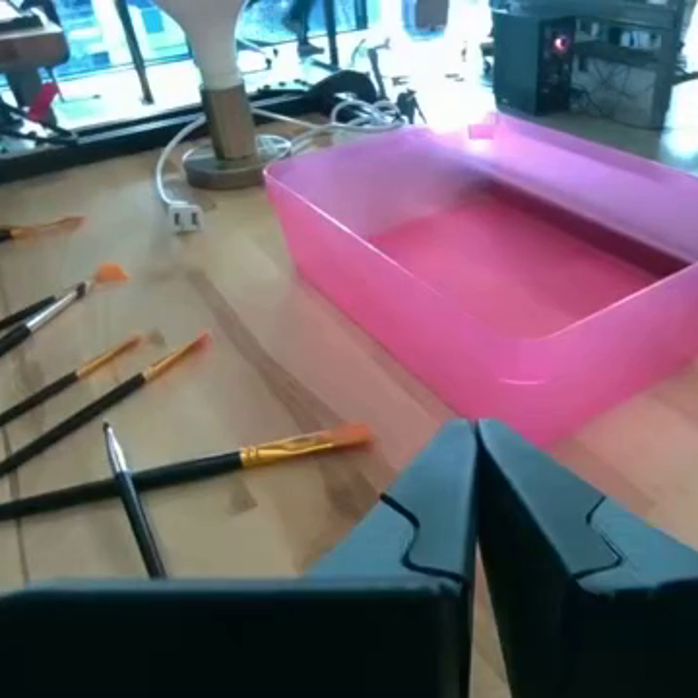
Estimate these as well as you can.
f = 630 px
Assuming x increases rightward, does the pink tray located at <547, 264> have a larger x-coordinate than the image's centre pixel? yes
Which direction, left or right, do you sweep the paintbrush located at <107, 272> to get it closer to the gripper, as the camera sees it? right
